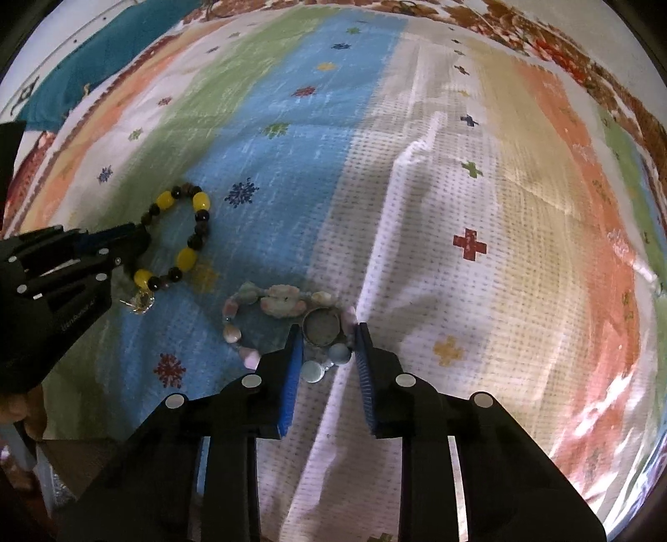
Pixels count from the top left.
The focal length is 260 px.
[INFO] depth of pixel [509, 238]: 12.7 centimeters
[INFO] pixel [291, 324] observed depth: 12.1 centimeters
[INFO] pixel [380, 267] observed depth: 12.7 centimeters
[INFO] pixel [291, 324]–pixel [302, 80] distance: 21.4 centimeters
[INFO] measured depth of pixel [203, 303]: 12.9 centimeters
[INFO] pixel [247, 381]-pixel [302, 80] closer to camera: pixel [247, 381]
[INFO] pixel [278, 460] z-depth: 10.0 centimeters
